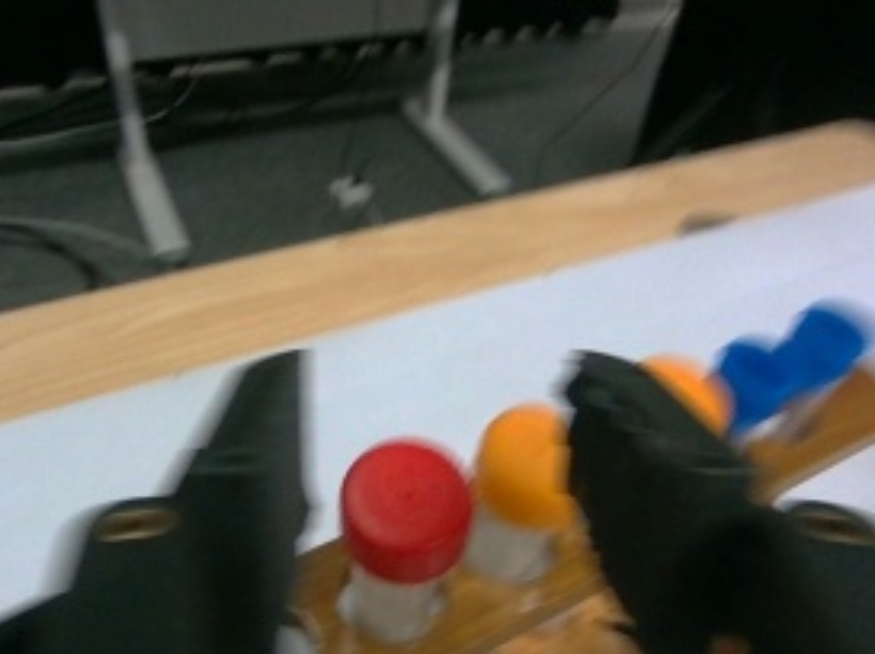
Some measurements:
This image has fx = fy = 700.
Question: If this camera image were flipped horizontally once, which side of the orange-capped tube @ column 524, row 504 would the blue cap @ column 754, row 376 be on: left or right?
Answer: left

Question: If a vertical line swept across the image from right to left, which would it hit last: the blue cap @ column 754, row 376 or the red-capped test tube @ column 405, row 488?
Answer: the red-capped test tube

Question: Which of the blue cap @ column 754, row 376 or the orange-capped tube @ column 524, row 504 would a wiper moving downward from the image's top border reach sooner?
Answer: the blue cap

